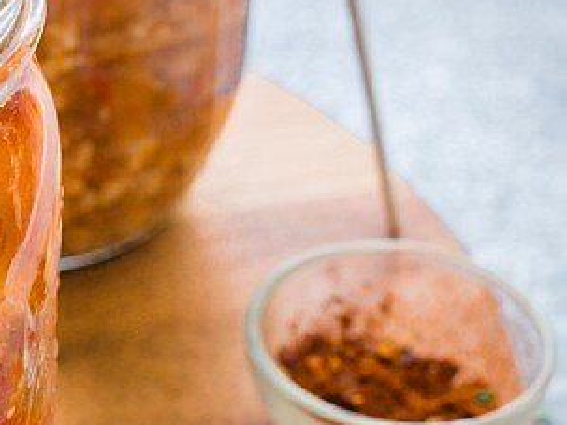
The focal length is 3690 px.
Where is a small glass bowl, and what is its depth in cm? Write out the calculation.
Pixel: (408, 319)
Opposite edges: (244, 322), (545, 388)
Size in the image = √((545 − 244)² + (388 − 322)²) = 308 px
True size ≈ 5.2 cm
Depth = focal length × true size ÷ size in the image = 3690 × 5.2 ÷ 308 = 62.3 cm
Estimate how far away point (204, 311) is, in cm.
64.1
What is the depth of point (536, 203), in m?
0.717
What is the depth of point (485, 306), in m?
0.623
